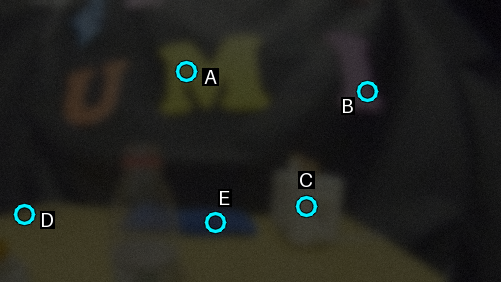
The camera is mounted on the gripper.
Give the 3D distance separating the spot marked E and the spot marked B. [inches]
Approximately 25.8 inches.
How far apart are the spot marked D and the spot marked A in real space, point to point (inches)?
Looks like 33.4 inches.
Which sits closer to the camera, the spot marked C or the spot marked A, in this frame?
It looks like the spot marked C is nearer.
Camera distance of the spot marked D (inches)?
The spot marked D sits about 19.9 inches away.
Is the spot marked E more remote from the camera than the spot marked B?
no
